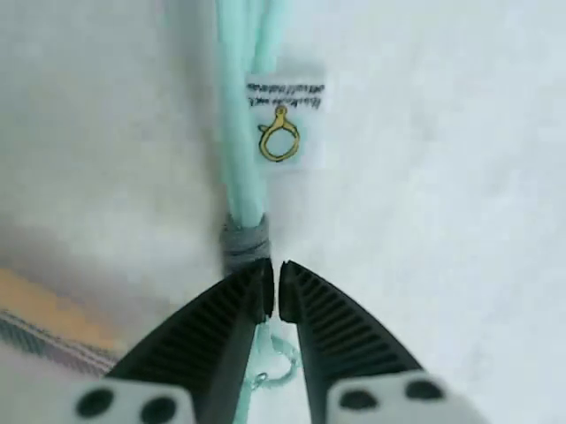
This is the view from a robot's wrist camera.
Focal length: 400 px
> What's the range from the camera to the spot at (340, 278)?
That's 0.155 metres.
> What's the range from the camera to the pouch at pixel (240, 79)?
That's 0.125 metres.
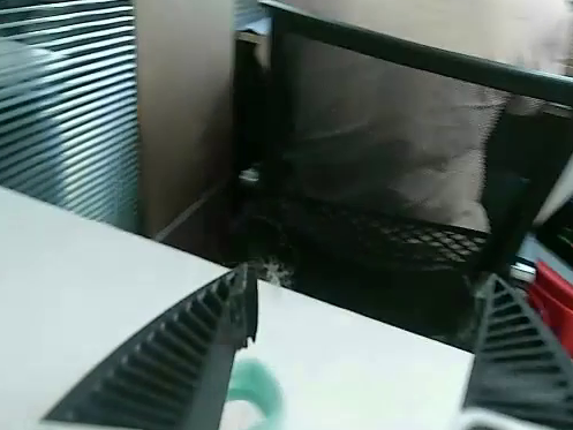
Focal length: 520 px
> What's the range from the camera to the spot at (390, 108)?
That's 0.698 metres.
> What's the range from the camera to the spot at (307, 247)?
That's 0.828 metres.
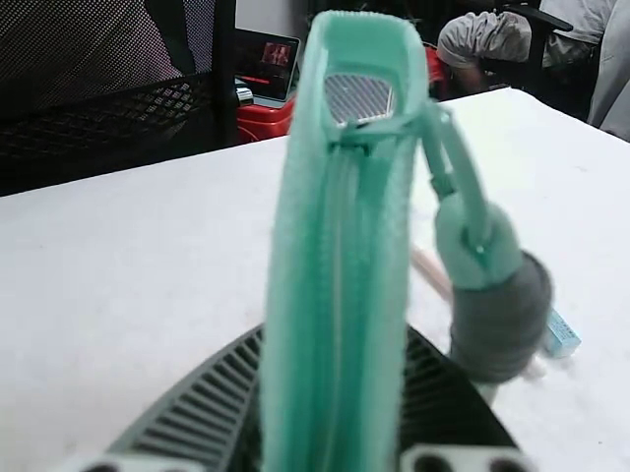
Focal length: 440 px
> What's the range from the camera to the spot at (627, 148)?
That's 0.552 metres.
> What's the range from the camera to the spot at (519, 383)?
That's 0.293 metres.
